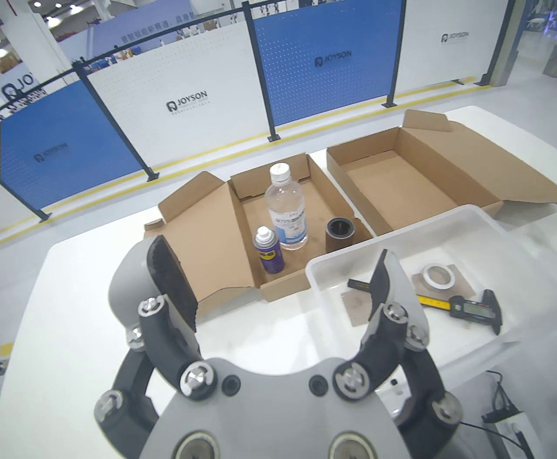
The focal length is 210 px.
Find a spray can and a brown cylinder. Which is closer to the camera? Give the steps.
Spray can: at (266, 241), depth ≈ 34.6 cm
Brown cylinder: at (339, 231), depth ≈ 39.1 cm
Comparison: 34.6 < 39.1
Closer to the camera: spray can
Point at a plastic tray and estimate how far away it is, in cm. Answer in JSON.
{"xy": [463, 236], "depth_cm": 35.0}
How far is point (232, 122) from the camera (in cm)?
223.9
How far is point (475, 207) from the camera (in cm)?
31.4
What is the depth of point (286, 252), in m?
0.443
